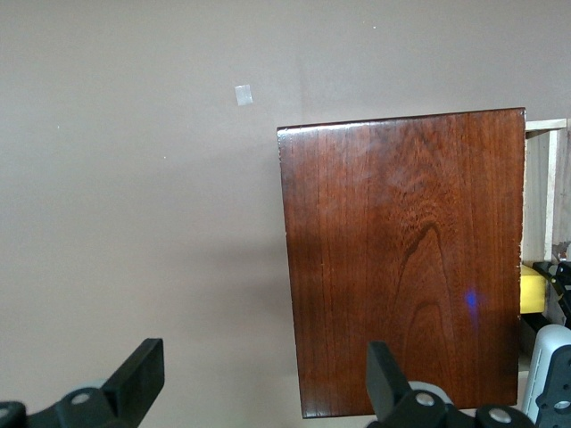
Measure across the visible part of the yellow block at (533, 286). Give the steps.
True span: about 5.0 cm
Opposite edges: (533, 269), (533, 312)
Span in pixels = 312 - 269 = 43 px
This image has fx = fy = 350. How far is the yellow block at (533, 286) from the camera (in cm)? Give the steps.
Distance = focal length * true span / span in pixels = 350 * 5.0 / 43 = 40.7 cm
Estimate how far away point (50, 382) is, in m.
0.65
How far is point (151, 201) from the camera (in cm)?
58.4
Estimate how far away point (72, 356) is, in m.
0.64
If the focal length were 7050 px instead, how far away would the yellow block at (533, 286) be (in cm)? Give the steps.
Distance = focal length * true span / span in pixels = 7050 * 5.0 / 43 = 819.8 cm
